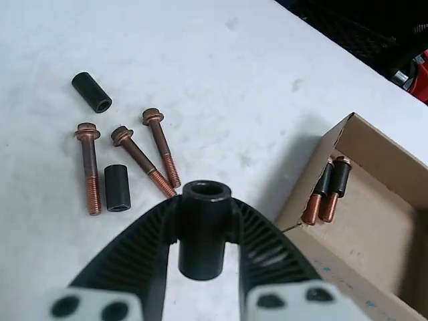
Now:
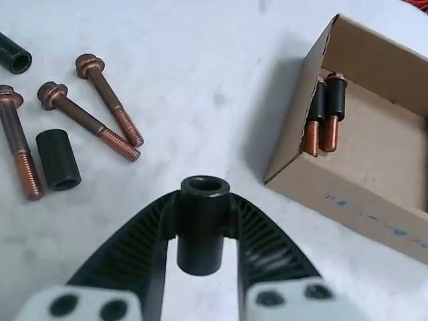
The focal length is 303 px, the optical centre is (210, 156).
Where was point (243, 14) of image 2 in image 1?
[277, 91]
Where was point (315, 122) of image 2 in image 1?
[318, 195]
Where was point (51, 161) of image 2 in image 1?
[113, 189]
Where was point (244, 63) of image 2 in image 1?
[271, 133]
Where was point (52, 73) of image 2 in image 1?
[123, 115]
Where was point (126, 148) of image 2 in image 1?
[167, 188]
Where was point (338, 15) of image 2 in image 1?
[354, 113]
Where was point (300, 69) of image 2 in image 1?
[316, 146]
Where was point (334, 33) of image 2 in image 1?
[348, 127]
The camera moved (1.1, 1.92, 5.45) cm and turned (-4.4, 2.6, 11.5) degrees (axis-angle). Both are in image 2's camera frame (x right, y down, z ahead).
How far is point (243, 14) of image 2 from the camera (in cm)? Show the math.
In image 1: (277, 91)
Lens distortion: small
With the camera's turn undone = (277, 91) rotated by (4.4, -2.6, -11.5) degrees = (247, 56)
Disparity in y = 56 - 14 = 42 px
Pixels from centre = 56 - 156 = -100 px
Depth = (focal length * move down - pixels from centre * move ahead) / disparity = (303 * 1.92 - (-100) * 5.45) / 42 = (581.76 - (-545)) / 42 = 1126.76 / 42 = 26.8 cm
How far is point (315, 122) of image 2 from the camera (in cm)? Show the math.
In image 1: (318, 195)
Lens distortion: small
With the camera's turn undone = (318, 195) rotated by (4.4, -2.6, -11.5) degrees = (306, 151)
Disparity in y = 151 - 122 = 29 px
Pixels from centre = 151 - 156 = -5 px
Depth = (focal length * move down - pixels from centre * move ahead) / disparity = (303 * 1.92 - (-5) * 5.45) / 29 = (581.76 - (-27.25)) / 29 = 609.01 / 29 = 21.0 cm
